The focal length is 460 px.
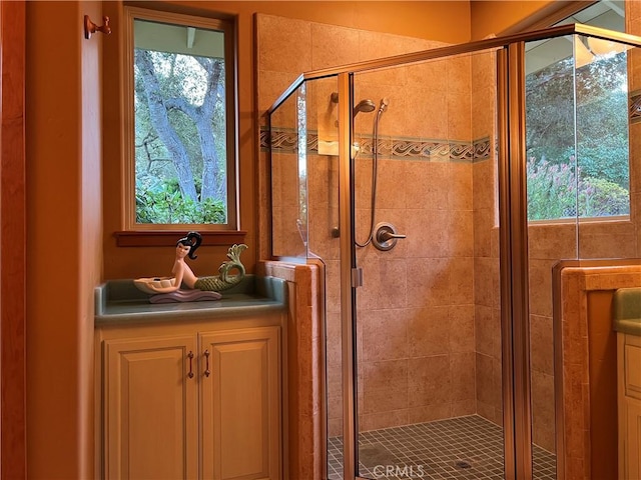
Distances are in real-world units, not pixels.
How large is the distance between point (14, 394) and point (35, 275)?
0.32m

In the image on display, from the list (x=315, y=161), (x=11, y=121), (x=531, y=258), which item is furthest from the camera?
(x=315, y=161)

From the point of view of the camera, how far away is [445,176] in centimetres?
238

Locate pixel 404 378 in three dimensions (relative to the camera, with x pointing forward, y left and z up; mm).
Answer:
(2338, -422, -699)

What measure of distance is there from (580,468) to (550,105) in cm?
133

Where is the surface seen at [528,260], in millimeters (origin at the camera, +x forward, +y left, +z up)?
(1684, -754, -75)

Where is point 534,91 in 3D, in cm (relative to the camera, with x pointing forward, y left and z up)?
(179, -82, 57)

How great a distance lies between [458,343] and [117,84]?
2.10 meters

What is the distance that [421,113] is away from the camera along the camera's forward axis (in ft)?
7.64

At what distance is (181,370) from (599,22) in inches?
94.5

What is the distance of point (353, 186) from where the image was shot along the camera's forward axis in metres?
2.01

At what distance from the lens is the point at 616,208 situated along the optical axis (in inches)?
70.6

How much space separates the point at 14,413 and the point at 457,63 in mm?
2100

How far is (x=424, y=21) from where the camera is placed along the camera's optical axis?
9.11ft

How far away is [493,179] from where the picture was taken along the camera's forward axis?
2.03 metres

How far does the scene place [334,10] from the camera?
2.58 metres

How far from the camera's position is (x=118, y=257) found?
2.18 meters

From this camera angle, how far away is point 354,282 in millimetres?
2016

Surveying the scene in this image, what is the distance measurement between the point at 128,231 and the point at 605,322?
1995 mm

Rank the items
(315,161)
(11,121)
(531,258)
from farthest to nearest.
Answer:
1. (315,161)
2. (531,258)
3. (11,121)

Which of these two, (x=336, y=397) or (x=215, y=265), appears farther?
(x=215, y=265)

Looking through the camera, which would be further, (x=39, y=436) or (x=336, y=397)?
(x=336, y=397)

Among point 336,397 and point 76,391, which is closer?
point 76,391
